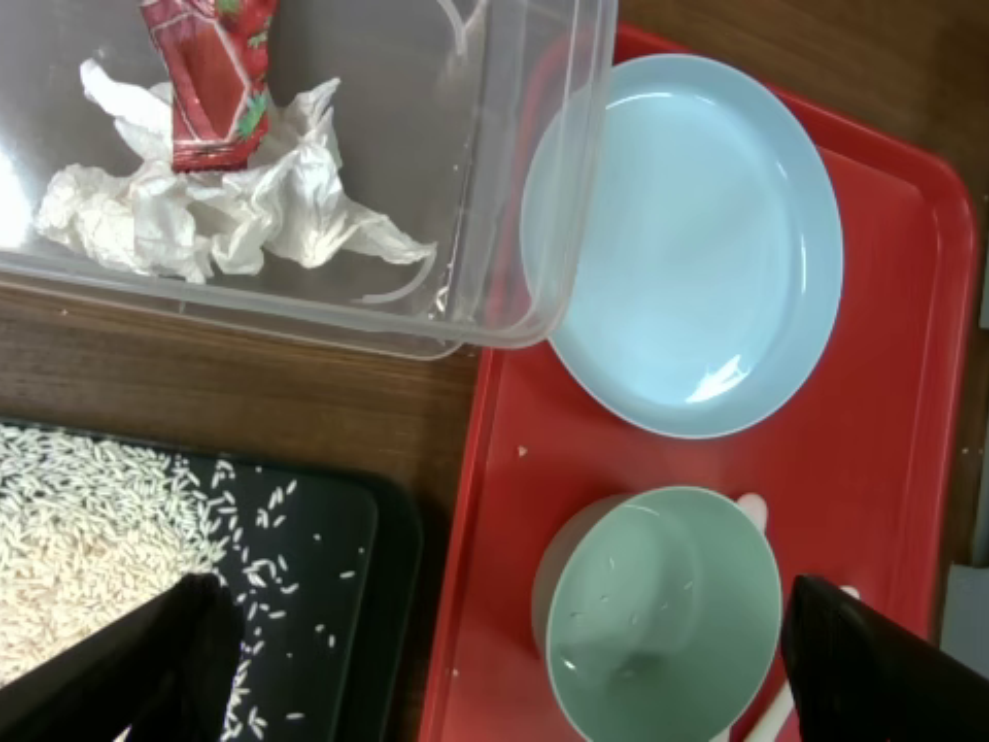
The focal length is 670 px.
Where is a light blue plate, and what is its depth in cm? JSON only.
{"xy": [691, 332], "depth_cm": 34.3}
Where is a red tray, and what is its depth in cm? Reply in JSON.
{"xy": [843, 460], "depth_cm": 38.3}
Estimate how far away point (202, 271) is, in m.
0.222
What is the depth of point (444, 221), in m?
0.296
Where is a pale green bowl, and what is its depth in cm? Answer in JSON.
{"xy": [660, 619], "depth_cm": 33.5}
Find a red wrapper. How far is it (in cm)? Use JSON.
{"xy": [211, 34], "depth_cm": 22.7}
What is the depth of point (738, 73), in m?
0.329
